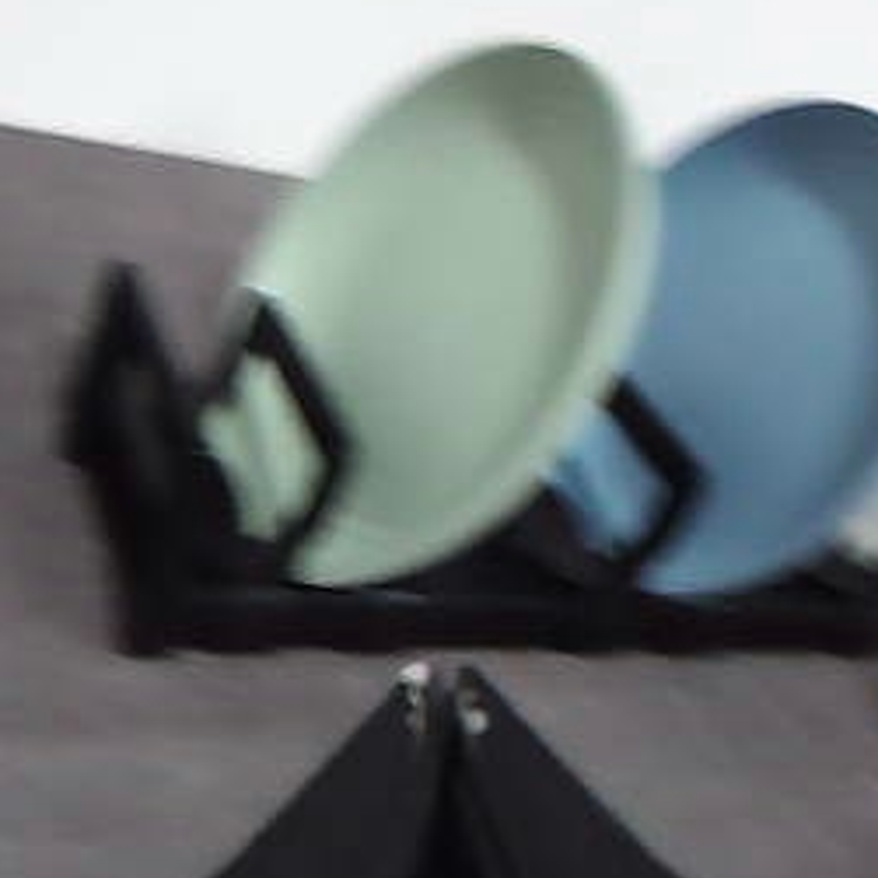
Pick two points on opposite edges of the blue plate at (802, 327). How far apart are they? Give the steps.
True span ≈ 19.1 cm
Opposite edges: (740, 588), (835, 107)
Span in the image = √((835 - 740)² + (588 - 107)²) = 490 px
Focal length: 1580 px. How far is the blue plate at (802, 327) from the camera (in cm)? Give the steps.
Depth = focal length · true span / span in the image = 1580 · 19.1 / 490 = 61.6 cm
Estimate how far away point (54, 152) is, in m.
0.809
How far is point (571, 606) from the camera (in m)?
0.572
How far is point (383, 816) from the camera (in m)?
0.102
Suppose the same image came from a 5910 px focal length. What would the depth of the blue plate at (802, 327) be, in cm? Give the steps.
Depth = focal length · true span / span in the image = 5910 · 19.1 / 490 = 230.4 cm
